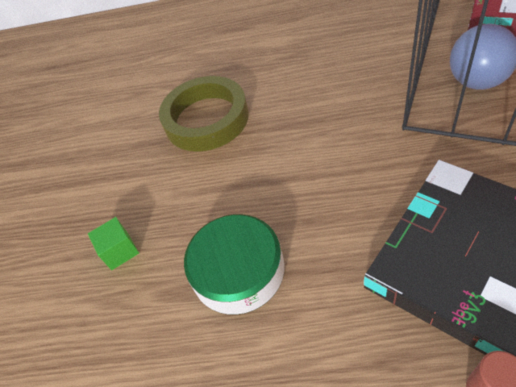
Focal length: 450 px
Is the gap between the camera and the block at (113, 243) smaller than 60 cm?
Yes.
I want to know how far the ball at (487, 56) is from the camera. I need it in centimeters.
44.7 cm.
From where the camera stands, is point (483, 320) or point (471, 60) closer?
Point (483, 320).
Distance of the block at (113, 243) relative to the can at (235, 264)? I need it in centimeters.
12.1 cm.
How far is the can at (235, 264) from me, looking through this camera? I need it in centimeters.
37.4 cm.
